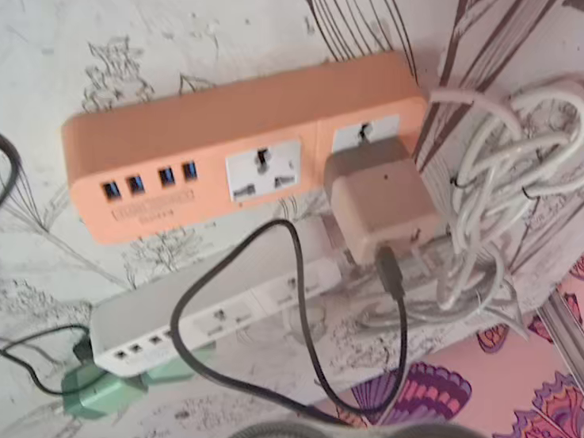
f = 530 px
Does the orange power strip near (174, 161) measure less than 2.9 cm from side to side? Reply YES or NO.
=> NO.
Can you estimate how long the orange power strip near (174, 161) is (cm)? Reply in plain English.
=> I'd say 15.5 cm.
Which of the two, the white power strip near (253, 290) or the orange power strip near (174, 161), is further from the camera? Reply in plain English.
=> The white power strip is deeper.
